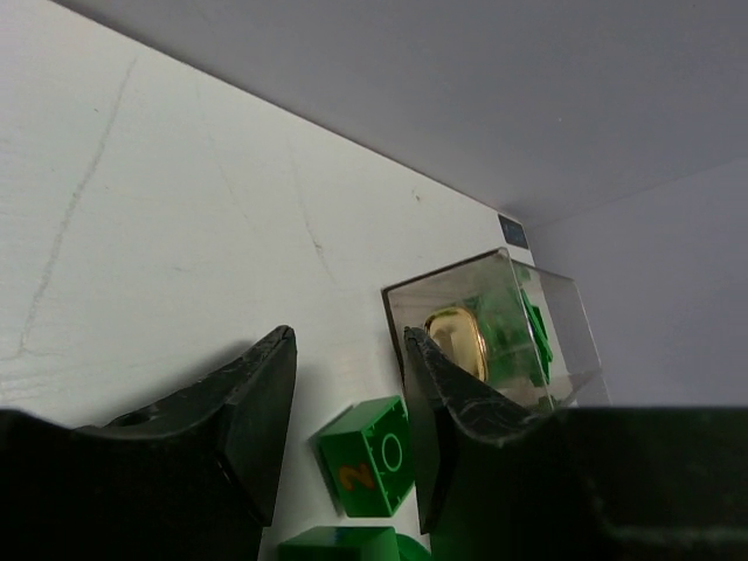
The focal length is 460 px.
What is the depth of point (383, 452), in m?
0.162
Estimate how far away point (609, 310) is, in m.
0.588
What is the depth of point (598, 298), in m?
0.595
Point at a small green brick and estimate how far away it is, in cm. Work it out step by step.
Position in the image: (323, 542)
Opposite edges: (282, 543), (396, 543)
Size in the image = 396 - 282 = 114 px
Real size: about 3.5 cm
Distance = focal length * real size / size in the image = 460 * 3.5 / 114 = 14.1 cm
